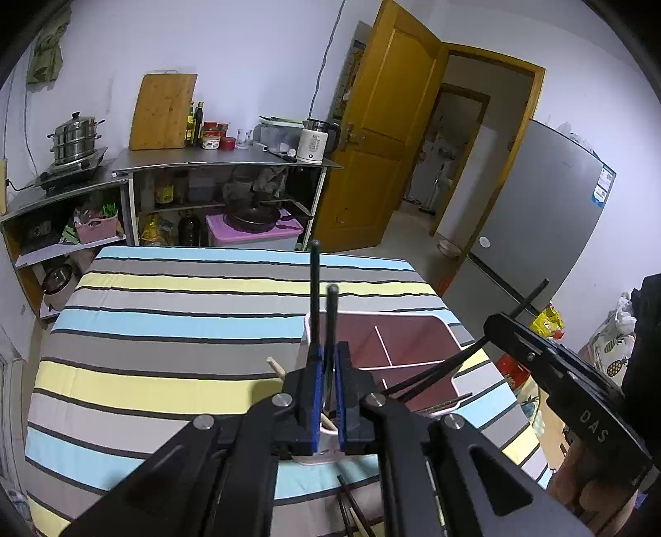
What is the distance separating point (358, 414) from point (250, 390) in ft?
0.775

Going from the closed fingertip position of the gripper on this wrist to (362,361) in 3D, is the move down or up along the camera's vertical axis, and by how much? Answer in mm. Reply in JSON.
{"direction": "down", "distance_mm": 42}

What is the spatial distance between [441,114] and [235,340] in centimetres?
395.9

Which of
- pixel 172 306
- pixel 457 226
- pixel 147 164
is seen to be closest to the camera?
pixel 172 306

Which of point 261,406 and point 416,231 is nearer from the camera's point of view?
point 261,406

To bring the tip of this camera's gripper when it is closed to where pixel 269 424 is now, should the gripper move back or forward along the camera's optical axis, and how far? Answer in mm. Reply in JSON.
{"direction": "back", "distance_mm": 63}

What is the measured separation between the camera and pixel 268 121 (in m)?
1.166

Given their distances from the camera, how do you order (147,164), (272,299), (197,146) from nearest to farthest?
(272,299) → (147,164) → (197,146)

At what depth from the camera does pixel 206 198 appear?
1306 millimetres

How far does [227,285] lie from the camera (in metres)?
0.402

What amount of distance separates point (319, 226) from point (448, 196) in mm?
1957

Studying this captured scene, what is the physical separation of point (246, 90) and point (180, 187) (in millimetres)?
686

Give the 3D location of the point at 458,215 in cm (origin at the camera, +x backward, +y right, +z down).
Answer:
(-266.8, 157.2, -82.2)

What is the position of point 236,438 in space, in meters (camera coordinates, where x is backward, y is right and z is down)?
(-0.060, -0.026, 0.045)

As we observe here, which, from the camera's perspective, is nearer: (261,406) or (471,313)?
(261,406)

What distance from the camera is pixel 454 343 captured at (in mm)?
223

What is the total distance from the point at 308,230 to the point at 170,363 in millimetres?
1355

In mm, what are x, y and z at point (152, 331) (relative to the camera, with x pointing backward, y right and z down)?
(-280, -234, 64)

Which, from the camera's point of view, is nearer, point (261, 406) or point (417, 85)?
point (261, 406)

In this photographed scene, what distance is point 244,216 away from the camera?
1.294 metres

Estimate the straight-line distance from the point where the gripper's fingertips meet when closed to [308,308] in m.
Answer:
0.278

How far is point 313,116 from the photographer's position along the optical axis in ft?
4.847

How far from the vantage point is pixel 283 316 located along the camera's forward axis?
0.376 m

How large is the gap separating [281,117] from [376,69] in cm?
67.7

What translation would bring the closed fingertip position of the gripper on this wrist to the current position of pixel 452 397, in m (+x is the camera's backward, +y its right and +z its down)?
(-0.079, 0.123, 0.076)

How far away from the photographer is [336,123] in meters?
1.532

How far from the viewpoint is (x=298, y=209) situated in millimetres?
1589
